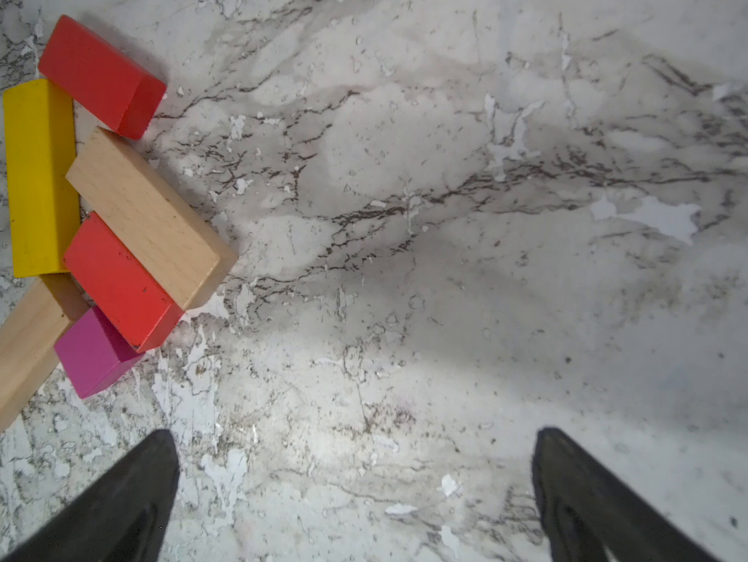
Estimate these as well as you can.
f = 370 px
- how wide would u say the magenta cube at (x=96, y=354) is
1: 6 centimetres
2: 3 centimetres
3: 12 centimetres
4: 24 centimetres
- 2
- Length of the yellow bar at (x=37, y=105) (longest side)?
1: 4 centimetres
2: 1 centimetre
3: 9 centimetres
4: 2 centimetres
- 3
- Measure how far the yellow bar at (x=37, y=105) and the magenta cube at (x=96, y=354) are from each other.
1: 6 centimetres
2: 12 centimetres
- 2
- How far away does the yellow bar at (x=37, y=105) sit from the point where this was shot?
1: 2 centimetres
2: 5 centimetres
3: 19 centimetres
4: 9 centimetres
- 3
